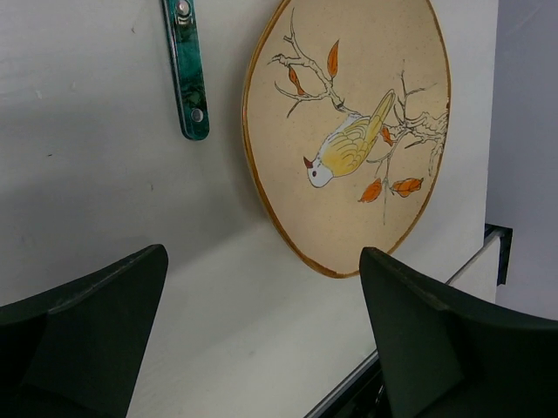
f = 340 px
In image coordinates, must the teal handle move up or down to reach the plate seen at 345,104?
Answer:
down
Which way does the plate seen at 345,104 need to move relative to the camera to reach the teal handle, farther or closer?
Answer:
closer
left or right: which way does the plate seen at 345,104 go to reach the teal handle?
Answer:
left
